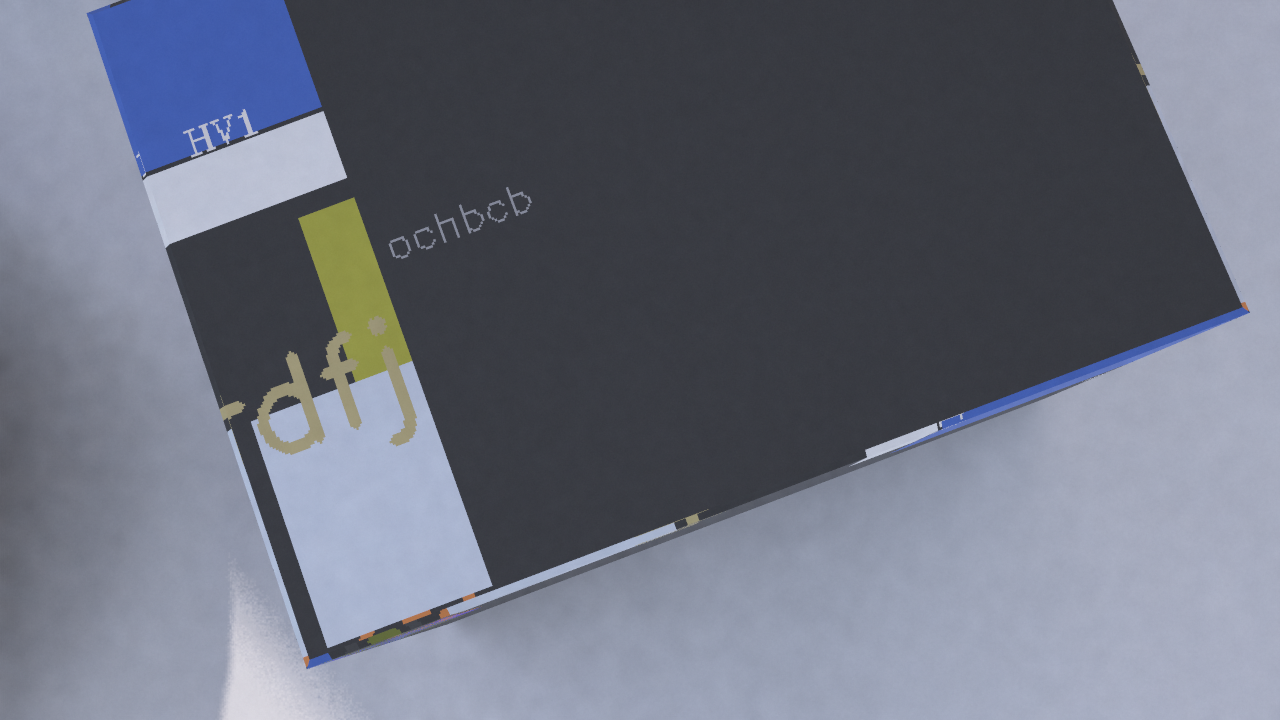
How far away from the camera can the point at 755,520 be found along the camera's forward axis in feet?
0.807

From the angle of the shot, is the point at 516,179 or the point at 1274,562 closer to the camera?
the point at 516,179

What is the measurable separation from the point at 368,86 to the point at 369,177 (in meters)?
0.010

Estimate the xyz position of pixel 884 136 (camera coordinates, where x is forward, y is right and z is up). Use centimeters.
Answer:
(15.8, 2.7, 2.4)

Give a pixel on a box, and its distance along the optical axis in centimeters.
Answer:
(631, 260), 15.8 centimeters

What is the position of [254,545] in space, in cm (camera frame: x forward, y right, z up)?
(24.8, -6.6, -3.2)

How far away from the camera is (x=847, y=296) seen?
0.513ft

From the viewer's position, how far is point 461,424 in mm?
156

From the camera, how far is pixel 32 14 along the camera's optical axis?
0.262 m

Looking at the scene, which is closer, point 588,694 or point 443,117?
point 443,117

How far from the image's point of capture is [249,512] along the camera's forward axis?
0.249 meters

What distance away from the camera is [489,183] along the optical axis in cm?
15.9

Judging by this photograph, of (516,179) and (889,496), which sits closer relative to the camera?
(516,179)

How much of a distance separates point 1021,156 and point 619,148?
4.4 cm

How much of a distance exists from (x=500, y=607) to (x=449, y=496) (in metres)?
0.095

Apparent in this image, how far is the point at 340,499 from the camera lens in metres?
0.155

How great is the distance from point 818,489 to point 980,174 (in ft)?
0.323

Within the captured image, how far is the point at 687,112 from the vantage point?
160mm
